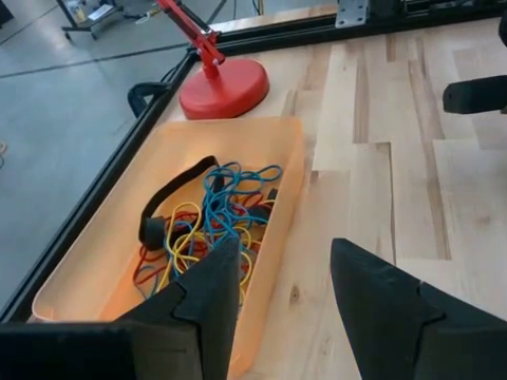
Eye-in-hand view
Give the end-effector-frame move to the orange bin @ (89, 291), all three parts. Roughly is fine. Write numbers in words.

left by seven inches, then down by six inches, then forward by seven inches

